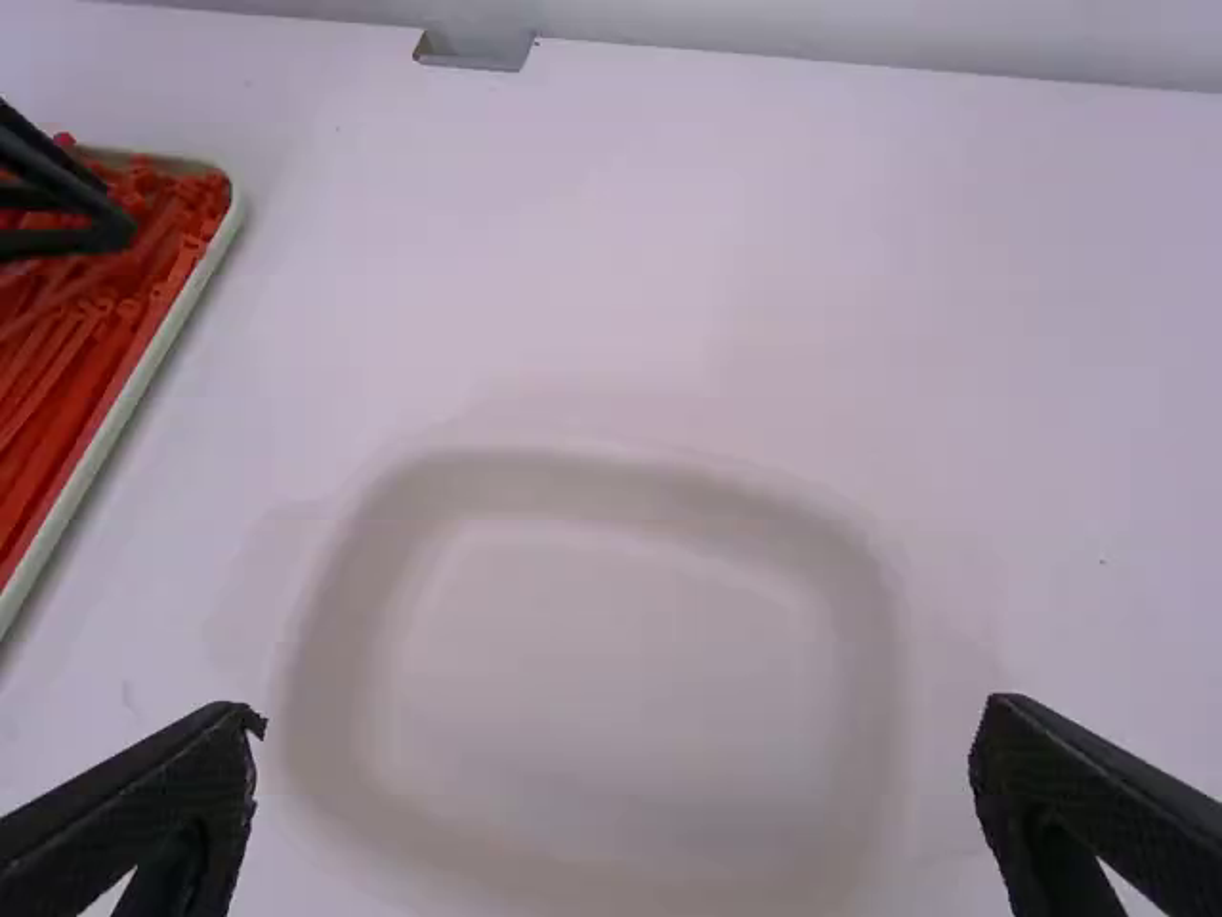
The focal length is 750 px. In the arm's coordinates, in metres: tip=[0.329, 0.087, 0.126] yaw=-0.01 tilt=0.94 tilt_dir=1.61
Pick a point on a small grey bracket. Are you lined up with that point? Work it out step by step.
Small grey bracket: pixel (503, 56)
Where the gripper would land if lowered vertically: (650, 811)
Offset right in the picture ~ -0.075 m
Offset up in the picture ~ 0.393 m
Picture right, in the arm's axes = (cos(yaw), sin(yaw)) = (cos(-0.01), sin(-0.01)) = (1.000, -0.010)
Picture up, in the arm's axes = (-sin(yaw), cos(yaw)) = (0.010, 1.000)
Move = offset right * picture right + offset up * picture up = -0.075 * (1.000, -0.010) + 0.393 * (0.010, 1.000) = (-0.071, 0.394) m
Goal = tip + move = (0.329, 0.087) + (-0.071, 0.394) = (0.258, 0.481) m
Length of the move = sqrt((-0.071)**2 + 0.394**2) = 0.400 m
Lined up (within 0.02 m)? 0.400 >= 0.02, so no
